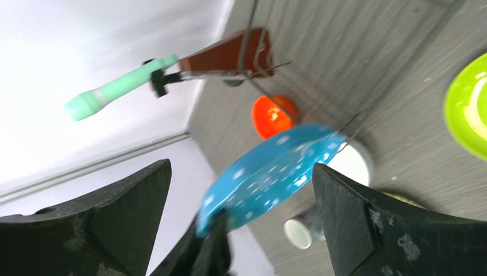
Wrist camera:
In the approach direction, what's the distance between the fingertips and the small grey-white mug?
Answer: Depth-wise, along the approach, the small grey-white mug lies in front of the fingers by 10.5 cm.
Please report the distance between the fingertips and the lime-green plate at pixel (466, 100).
Answer: The lime-green plate is located 34.1 cm from the end effector's fingertips.
Need to know: does aligning with the small grey-white mug require a leftward move of the jaws?
Answer: No.
